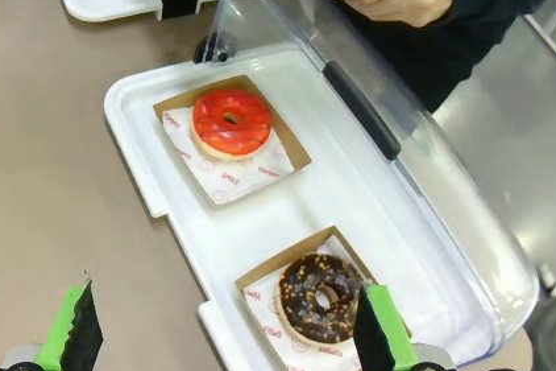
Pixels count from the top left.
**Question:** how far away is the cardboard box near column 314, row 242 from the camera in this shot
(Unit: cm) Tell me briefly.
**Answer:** Its depth is about 47 centimeters.

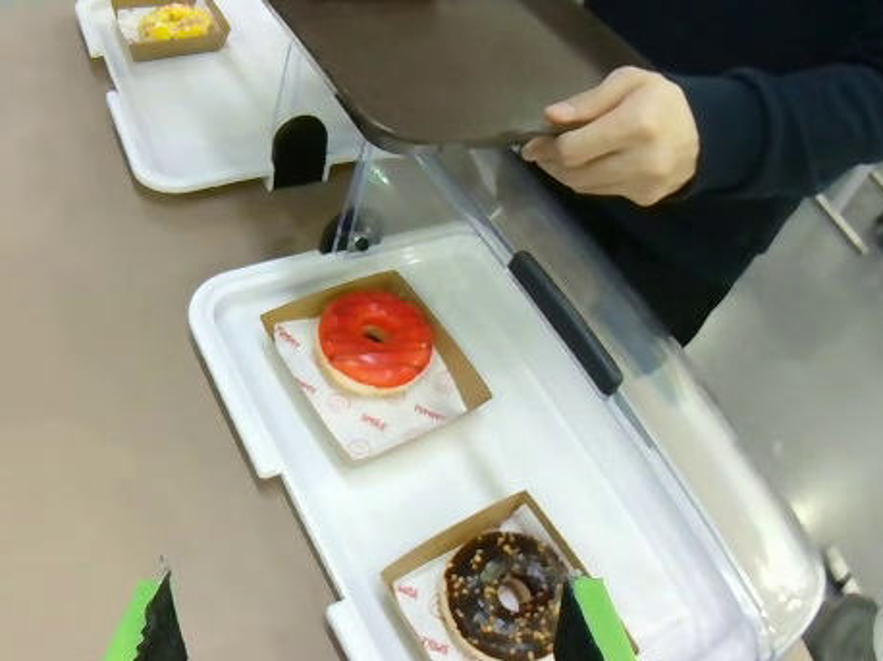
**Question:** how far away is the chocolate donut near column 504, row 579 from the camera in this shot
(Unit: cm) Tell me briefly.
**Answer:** Its depth is about 44 centimeters.

